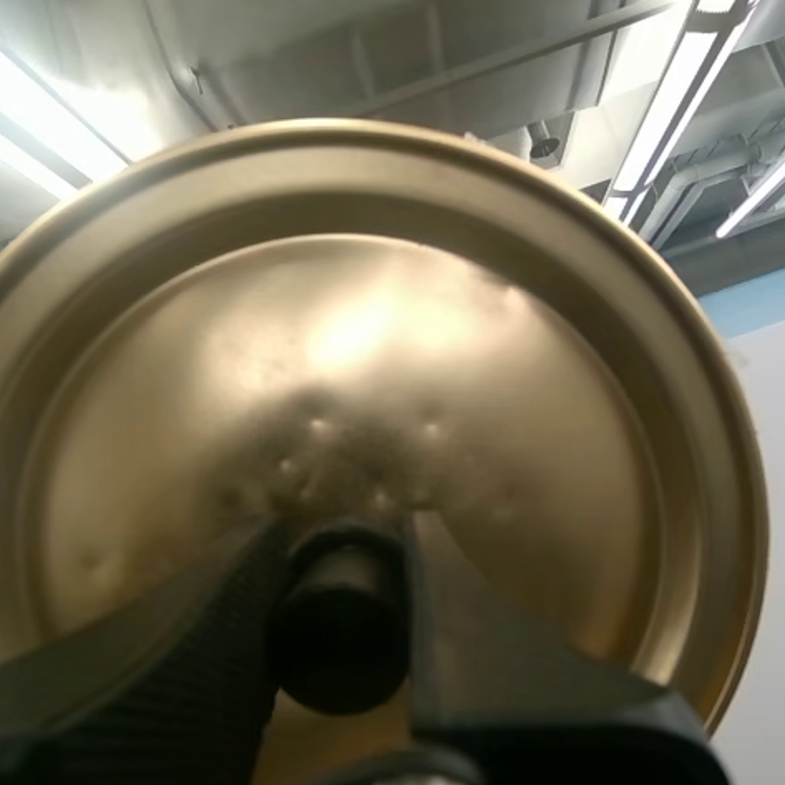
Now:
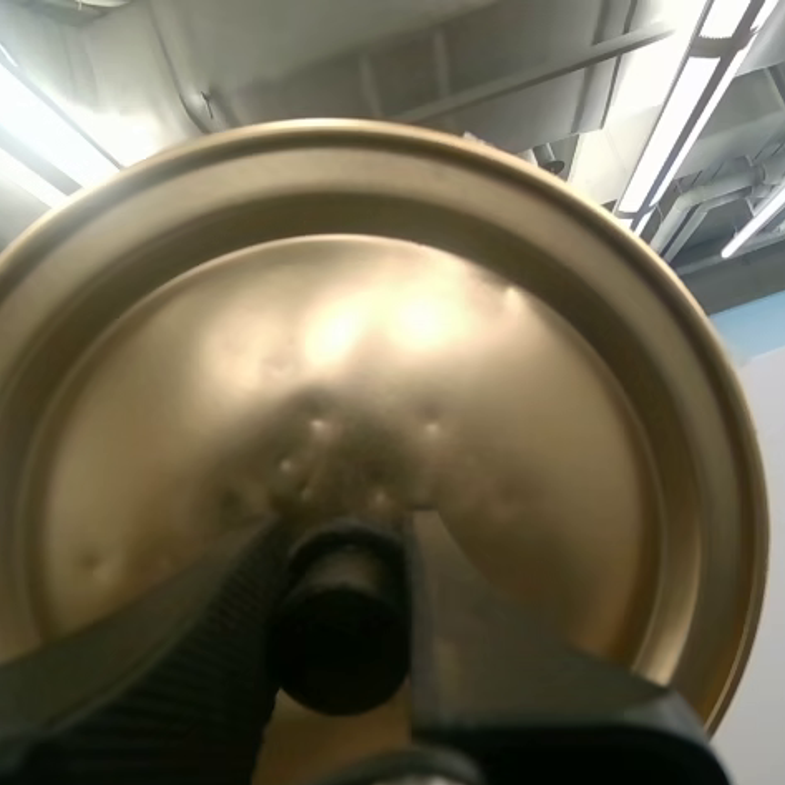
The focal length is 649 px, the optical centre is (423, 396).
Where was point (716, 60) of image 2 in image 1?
[713, 35]
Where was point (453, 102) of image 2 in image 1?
[448, 77]
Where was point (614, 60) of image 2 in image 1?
[610, 35]
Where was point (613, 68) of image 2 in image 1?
[609, 43]
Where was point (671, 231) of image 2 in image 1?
[666, 210]
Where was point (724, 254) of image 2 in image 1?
[719, 234]
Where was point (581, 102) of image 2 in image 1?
[577, 77]
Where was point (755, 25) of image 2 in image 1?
[753, 0]
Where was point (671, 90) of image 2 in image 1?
[667, 66]
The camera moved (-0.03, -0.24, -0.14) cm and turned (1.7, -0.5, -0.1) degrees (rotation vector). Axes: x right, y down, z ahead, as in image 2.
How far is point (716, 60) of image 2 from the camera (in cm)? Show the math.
Same point in image 1: (713, 35)
Lens distortion: small
Without the rotation = (713, 35) rotated by (-1.7, 0.5, 0.1) degrees = (716, 59)
Parallax in y = 59 - 60 = -1 px, too small to triangulate
Depth ≈ 185.5 cm
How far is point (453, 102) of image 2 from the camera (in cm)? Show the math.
Same point in image 1: (448, 77)
Lens distortion: small
Without the rotation = (448, 77) rotated by (-1.7, 0.5, 0.1) degrees = (454, 101)
Parallax in x = 454 - 453 = 1 px, too small to triangulate
Depth ≈ 211.4 cm
